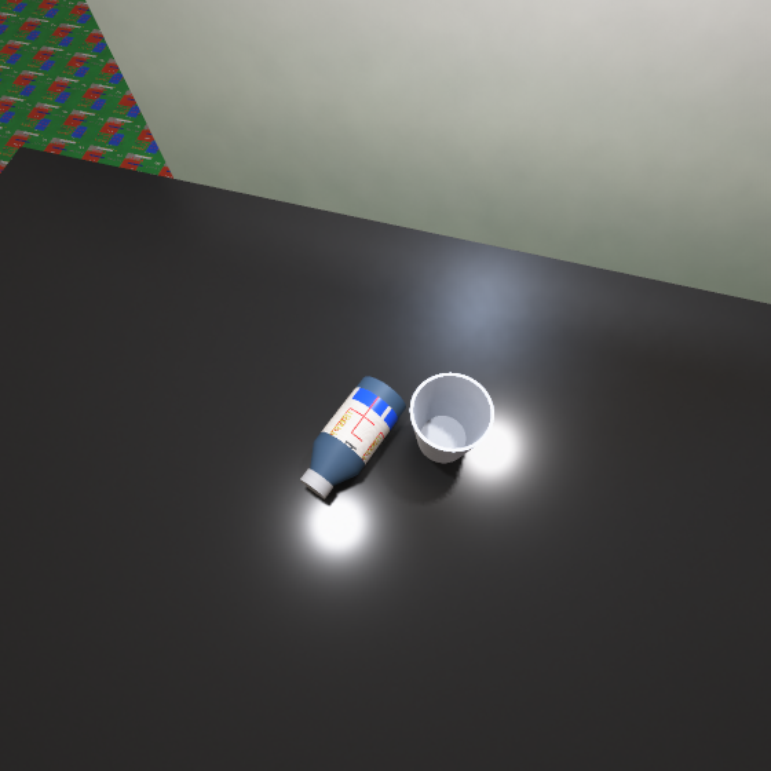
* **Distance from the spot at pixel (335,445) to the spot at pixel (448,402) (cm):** 12.2
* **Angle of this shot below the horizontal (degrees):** 67
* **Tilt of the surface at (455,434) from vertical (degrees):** 90
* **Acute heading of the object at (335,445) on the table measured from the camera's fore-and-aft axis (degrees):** 35
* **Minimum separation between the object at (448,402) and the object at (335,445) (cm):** 1.5
